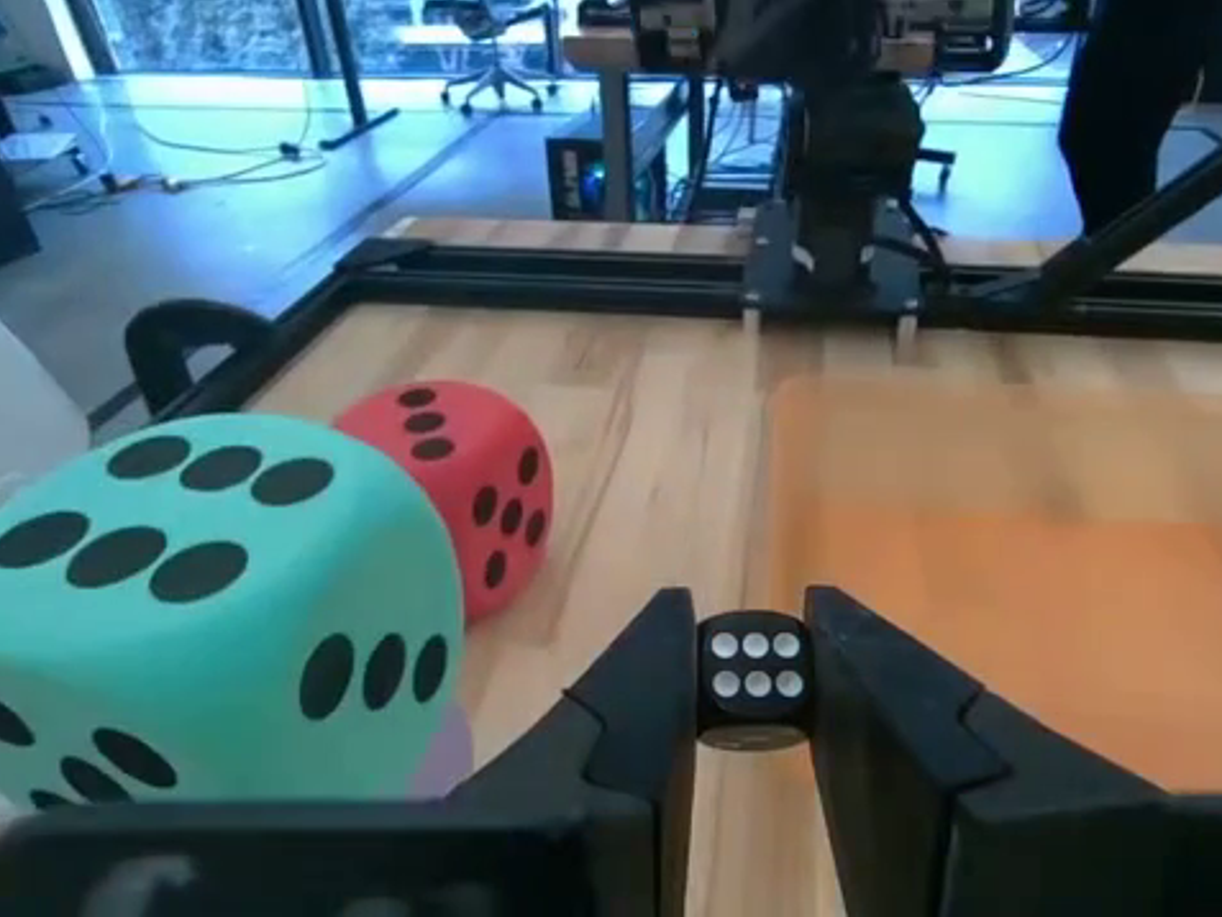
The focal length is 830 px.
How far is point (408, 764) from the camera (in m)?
0.20
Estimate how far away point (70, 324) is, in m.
2.56
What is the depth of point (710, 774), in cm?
29.8
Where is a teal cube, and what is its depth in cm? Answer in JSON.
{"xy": [190, 618], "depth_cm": 14.5}
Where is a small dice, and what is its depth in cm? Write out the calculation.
Position in the image: (754, 639)
Edge pixels: (754, 610), (754, 749)
Apparent span = 749 − 610 = 139 px
Actual span ≈ 1.6 cm
Distance = focal length × actual span ÷ apparent span = 830 × 1.6 ÷ 139 = 9.6 cm
